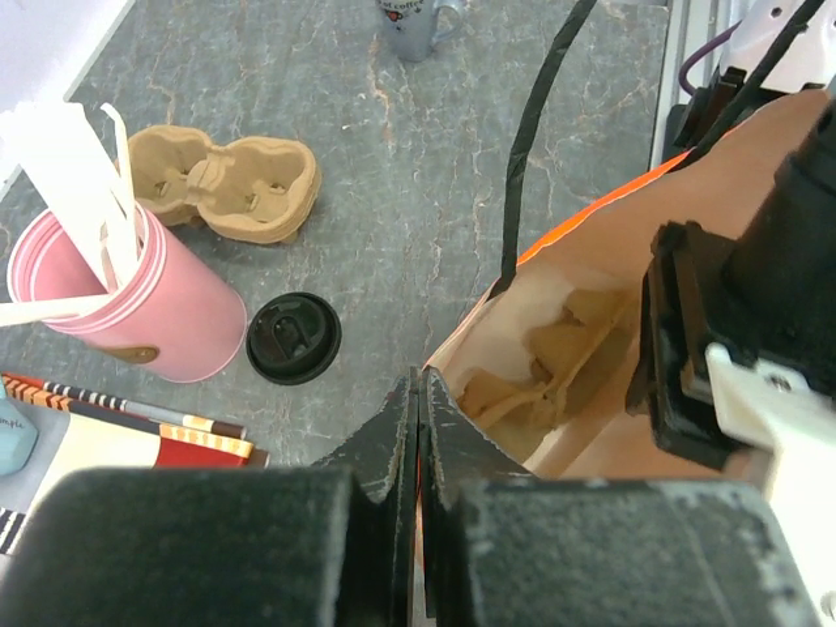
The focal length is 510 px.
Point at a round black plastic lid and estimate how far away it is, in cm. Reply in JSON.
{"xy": [294, 333], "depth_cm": 46.0}
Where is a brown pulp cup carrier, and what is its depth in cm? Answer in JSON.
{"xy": [254, 188], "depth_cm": 52.4}
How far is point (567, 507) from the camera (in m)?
0.033
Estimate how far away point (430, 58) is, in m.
0.597
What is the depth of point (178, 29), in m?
0.674
